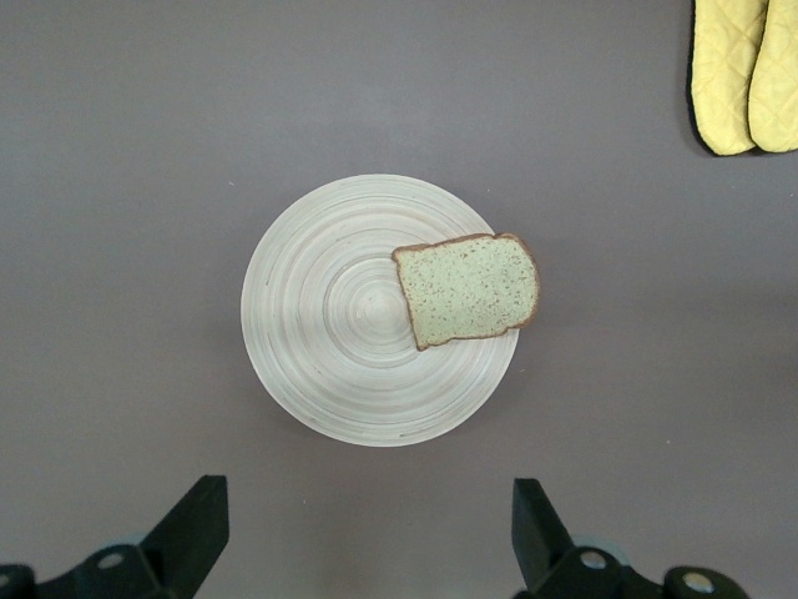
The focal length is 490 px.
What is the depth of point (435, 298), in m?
0.517
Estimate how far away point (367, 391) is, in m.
0.554
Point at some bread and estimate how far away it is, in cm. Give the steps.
Position in the image: (468, 290)
Opposite edges: (406, 300), (538, 275)
Size in pixels = √((538 - 406)² + (300 - 275)²) = 134 px
Physical size ≈ 14.0 cm
Depth = focal length × physical size / size in pixels = 490 × 14.0 / 134 = 51.2 cm
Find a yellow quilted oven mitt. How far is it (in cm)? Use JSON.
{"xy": [746, 69], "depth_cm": 49.7}
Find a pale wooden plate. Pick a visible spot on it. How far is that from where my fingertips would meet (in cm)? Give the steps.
Where the fingertips would meet: at (372, 487), depth ≈ 16.4 cm
Pale wooden plate: at (318, 312), depth ≈ 54.1 cm
Forward = object depth - fingertip depth = 54.1 - 16.4 = 37.7 cm
Right of the fingertips ≈ -8.4 cm
Down from the fingertips ≈ -5.4 cm
Straight-line distance = √(forward² + right² + down²) = √(37.7² + (-8.4)² + (-5.4)²) = 39.0 cm
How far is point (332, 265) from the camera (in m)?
0.531
